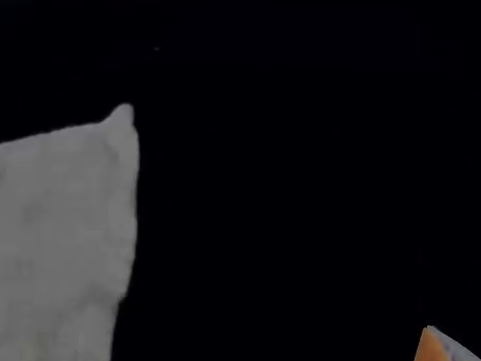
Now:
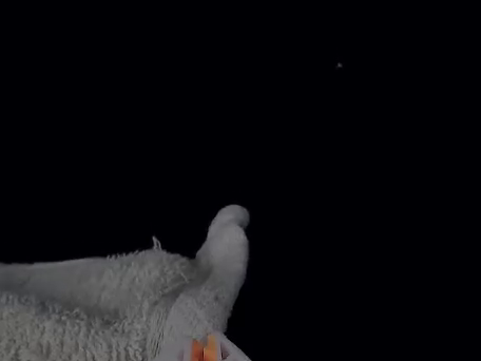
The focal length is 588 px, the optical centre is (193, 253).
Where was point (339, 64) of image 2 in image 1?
[158, 49]
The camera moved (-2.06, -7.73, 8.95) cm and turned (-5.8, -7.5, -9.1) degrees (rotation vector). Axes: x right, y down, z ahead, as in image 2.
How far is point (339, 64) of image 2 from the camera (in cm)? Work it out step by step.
In image 1: (158, 49)
Lens distortion: too large to triangulate
Depth ≈ 24.9 cm
